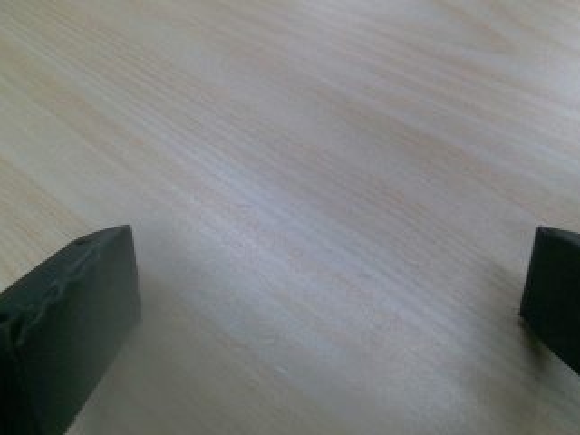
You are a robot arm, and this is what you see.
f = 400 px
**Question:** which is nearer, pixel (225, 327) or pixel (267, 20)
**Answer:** pixel (225, 327)

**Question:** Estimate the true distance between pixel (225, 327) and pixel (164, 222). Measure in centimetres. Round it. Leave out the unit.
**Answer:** 3

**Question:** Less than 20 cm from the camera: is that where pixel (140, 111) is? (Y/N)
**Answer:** Y

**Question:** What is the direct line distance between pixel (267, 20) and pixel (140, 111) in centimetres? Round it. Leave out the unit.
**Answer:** 6

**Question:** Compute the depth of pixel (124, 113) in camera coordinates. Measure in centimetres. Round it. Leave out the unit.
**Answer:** 13

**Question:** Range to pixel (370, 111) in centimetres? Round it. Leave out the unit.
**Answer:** 13

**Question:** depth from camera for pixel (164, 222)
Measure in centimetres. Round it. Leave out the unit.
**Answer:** 11

